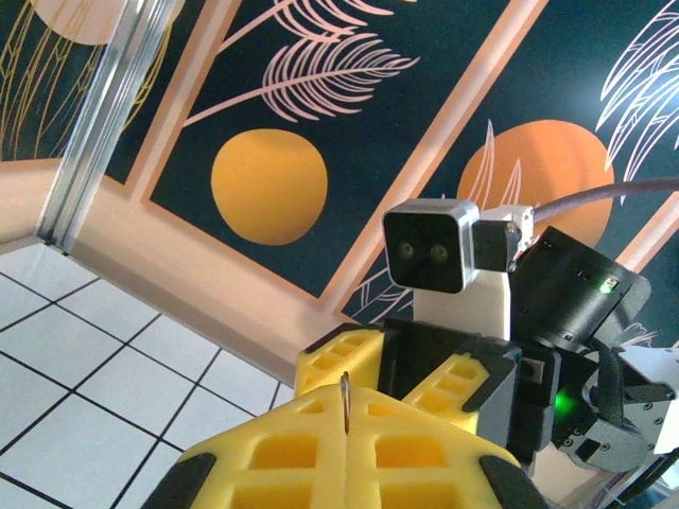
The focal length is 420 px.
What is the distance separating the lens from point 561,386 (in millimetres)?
266

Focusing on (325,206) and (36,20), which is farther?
(325,206)

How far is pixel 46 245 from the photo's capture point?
23.42 inches

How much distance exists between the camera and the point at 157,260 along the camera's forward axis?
2.221 ft

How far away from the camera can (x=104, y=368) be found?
1.535ft

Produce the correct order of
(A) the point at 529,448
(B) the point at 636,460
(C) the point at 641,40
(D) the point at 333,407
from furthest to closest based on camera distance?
(C) the point at 641,40, (B) the point at 636,460, (A) the point at 529,448, (D) the point at 333,407

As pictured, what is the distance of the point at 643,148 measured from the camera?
1.921 feet

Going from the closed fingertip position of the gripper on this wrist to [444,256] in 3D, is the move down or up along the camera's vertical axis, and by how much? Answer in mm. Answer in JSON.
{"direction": "up", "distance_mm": 35}

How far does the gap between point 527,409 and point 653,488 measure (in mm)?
708

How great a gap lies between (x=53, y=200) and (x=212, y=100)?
287 mm

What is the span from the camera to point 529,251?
262 mm

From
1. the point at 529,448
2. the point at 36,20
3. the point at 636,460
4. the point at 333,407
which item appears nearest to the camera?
the point at 333,407

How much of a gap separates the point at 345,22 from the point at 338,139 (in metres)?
0.154

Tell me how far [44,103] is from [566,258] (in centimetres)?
59.2

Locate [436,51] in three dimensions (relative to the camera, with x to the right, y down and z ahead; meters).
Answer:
(0.135, -0.279, 0.567)

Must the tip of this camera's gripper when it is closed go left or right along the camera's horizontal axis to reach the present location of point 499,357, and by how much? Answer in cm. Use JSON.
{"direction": "right", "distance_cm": 6.5}

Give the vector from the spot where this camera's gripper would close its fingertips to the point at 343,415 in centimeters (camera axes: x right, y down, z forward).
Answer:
(0.0, -0.5, -1.7)

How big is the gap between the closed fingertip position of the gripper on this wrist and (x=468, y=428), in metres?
0.065

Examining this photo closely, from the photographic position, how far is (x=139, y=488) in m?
0.375

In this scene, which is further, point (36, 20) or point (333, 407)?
point (36, 20)

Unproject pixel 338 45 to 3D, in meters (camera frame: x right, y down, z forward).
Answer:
(0.002, -0.291, 0.573)

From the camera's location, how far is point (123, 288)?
606 millimetres

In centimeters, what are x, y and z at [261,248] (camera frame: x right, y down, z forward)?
(-12.0, -1.3, 66.4)

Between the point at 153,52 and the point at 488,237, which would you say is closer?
the point at 488,237

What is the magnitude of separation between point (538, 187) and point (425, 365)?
49.8 cm

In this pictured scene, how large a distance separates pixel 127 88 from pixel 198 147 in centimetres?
12.4

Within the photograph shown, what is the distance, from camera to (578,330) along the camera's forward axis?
0.239 meters
